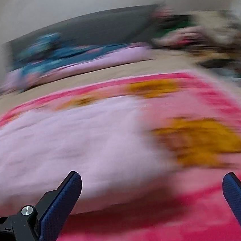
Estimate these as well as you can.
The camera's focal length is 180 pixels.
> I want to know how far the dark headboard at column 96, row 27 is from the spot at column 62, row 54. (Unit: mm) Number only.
709
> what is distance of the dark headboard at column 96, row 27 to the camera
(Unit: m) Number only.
1.981
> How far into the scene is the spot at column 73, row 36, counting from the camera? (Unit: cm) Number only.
200.2
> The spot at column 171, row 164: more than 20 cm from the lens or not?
yes
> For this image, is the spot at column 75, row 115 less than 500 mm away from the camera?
yes
